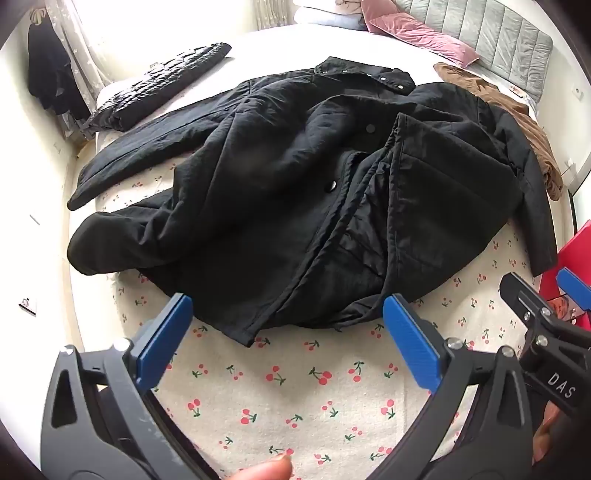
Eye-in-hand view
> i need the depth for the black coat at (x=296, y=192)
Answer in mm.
The depth is 220 mm.
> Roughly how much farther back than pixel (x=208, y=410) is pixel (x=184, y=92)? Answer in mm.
Pixel (x=184, y=92) is 356 mm farther back.
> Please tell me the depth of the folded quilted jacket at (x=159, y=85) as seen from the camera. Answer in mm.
It's 425 mm away.
